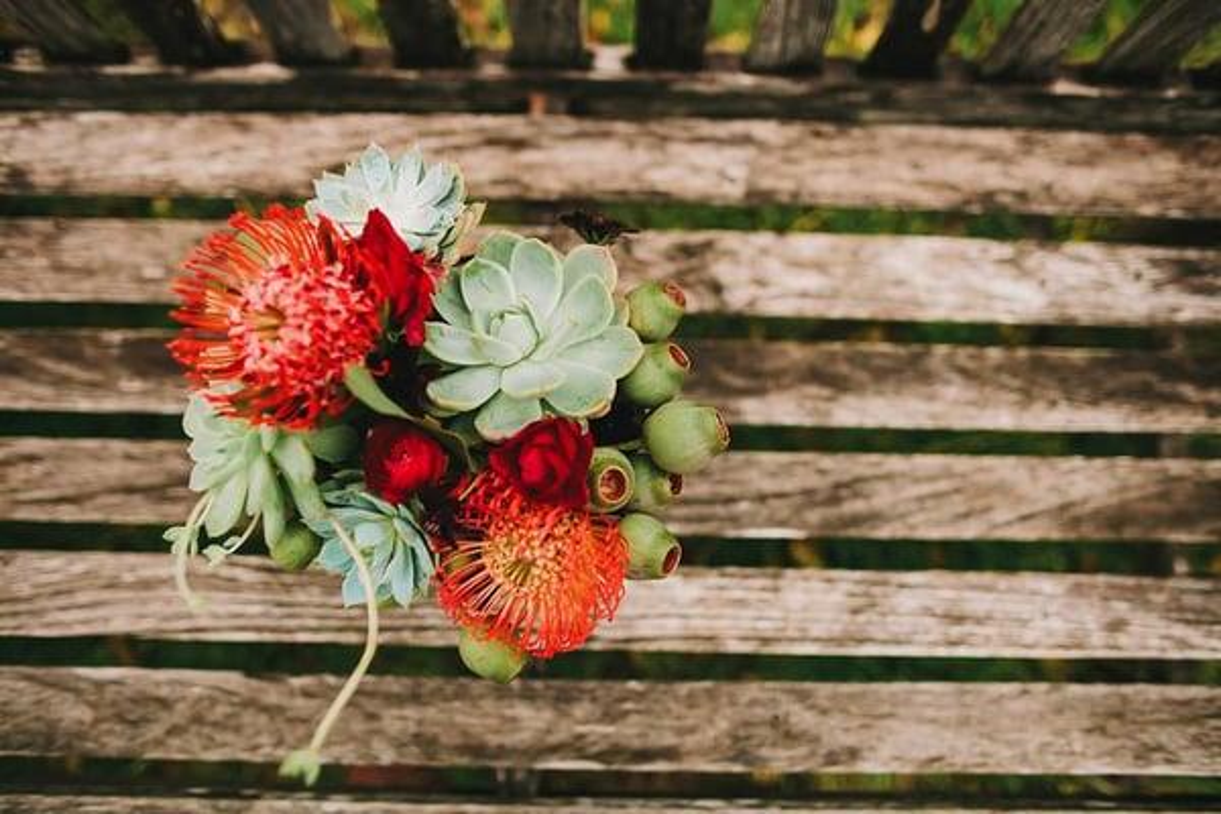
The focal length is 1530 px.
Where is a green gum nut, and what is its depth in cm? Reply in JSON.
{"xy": [684, 436], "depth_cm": 75.7}
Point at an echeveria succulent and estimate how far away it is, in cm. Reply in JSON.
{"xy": [530, 336], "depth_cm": 74.4}
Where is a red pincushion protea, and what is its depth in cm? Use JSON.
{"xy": [275, 318], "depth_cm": 68.9}
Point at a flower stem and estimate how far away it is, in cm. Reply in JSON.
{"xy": [353, 680], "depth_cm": 65.8}
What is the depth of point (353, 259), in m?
0.708
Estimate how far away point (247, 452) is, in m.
0.713
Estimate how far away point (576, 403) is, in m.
0.740
